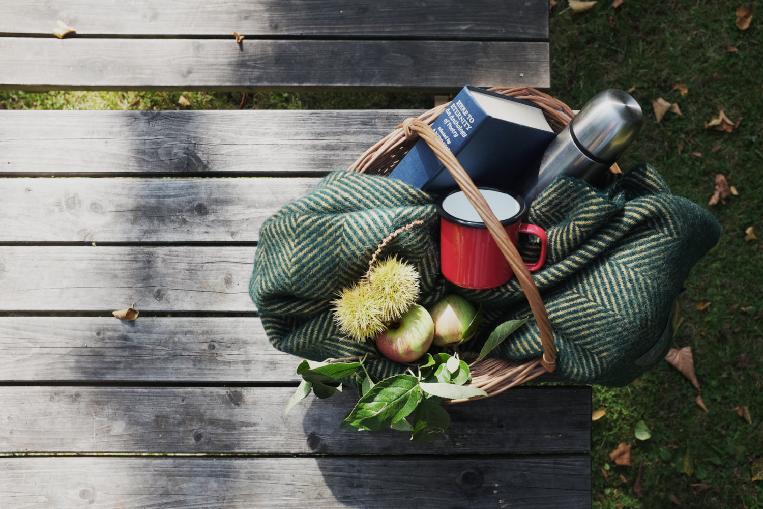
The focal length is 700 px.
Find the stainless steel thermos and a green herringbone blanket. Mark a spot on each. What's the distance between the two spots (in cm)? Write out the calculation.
Stainless steel thermos: pixel (590, 140), depth ≈ 70.2 cm
Green herringbone blanket: pixel (574, 283), depth ≈ 72.3 cm
Difference in the image plane ≈ 14.4 cm
Depth difference = 72.3 - 70.2 = 2.1 cm
Total distance = √(difference in the image plane² + depth difference²) = √(14.4² + 2.1²) = 14.6 cm
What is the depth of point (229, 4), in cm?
91.8
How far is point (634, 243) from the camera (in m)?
0.706
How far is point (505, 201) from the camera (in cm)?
72.2
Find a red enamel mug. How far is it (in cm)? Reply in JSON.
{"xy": [477, 241], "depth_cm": 68.1}
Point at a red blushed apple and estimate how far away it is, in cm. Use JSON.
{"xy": [407, 336], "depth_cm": 70.1}
